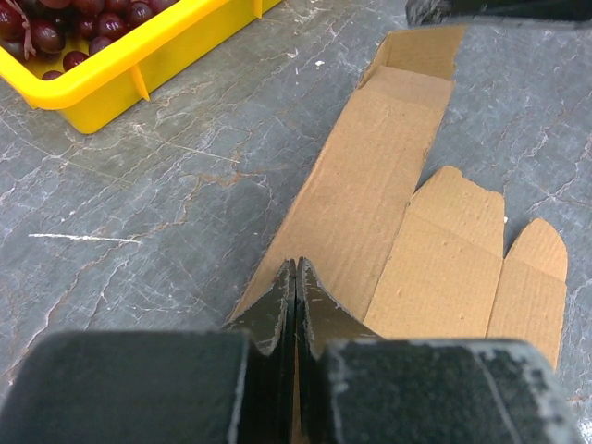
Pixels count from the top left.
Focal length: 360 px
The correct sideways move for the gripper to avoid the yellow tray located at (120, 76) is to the right.
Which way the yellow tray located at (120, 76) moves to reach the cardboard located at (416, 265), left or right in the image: right.
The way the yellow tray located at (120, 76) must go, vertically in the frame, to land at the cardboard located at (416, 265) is down.
